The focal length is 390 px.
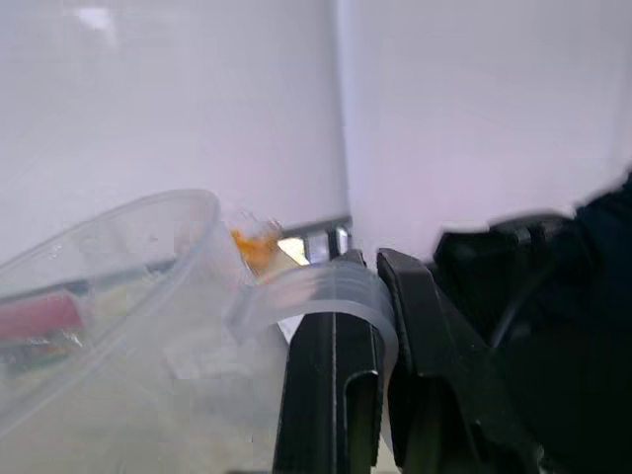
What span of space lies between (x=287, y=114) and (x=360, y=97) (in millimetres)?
158

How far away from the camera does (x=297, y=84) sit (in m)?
0.826

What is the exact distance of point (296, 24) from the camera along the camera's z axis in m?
0.794

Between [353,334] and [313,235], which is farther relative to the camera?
[313,235]

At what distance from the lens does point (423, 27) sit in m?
0.792

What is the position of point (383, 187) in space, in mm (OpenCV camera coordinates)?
(159, -110, 871)

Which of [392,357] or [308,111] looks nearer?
[392,357]

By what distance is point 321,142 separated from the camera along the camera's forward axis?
2.883 feet

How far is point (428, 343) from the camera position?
2.41 inches

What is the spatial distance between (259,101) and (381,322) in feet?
2.642

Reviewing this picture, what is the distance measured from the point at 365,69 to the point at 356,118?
9.9cm

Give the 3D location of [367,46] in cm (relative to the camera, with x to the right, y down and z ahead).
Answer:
(11.3, -38.6, 78.9)

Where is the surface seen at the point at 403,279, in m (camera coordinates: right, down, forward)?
(0.017, 0.008, 0.072)

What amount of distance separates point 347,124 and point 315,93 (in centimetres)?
10.6

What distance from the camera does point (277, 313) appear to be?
0.230 ft

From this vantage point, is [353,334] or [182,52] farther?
[182,52]

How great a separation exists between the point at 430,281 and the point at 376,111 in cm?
81.3

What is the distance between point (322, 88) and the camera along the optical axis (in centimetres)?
84.2

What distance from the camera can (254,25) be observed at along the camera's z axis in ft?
2.555

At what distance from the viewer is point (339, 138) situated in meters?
0.890
